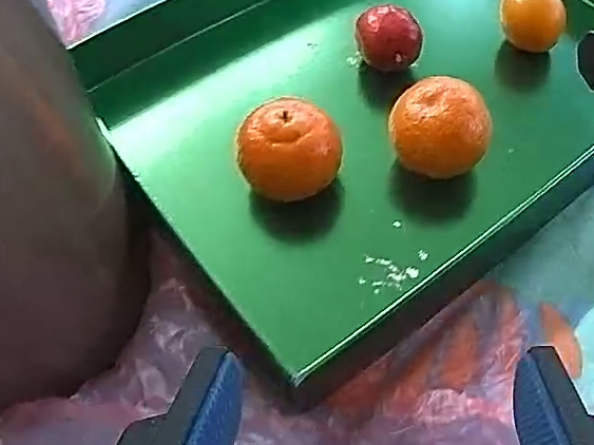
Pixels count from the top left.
If the red apple stays put, which way does the smooth orange located at column 533, row 15 go to reach it, right or left?
Answer:
Left.
Express, in the camera's frame, the shift needed to bring the green tray located at column 475, row 255 to the location of the red apple located at column 387, row 36: left/right, up/down, forward/back.
Answer:
Left: 3.1 cm / up: 10.3 cm / forward: 7.5 cm.
Is the width of the red apple greater than 2 cm?
Answer:
Yes.
